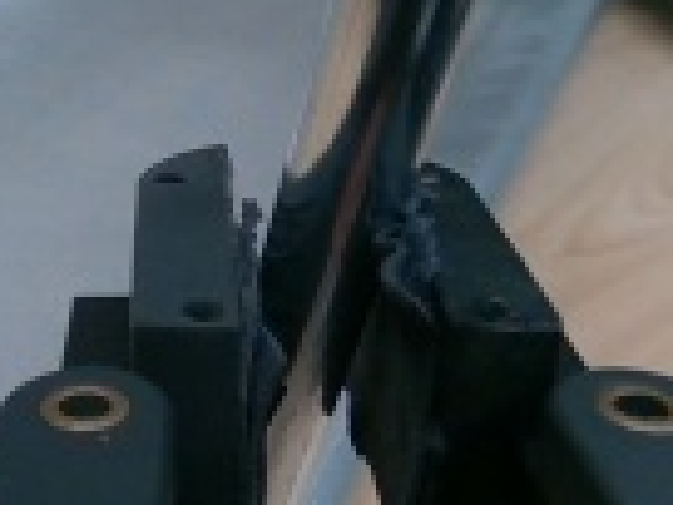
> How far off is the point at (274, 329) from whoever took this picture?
96 millimetres
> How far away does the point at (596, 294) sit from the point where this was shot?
255 millimetres
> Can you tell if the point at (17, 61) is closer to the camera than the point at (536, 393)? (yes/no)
no
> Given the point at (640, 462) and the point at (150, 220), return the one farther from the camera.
the point at (150, 220)
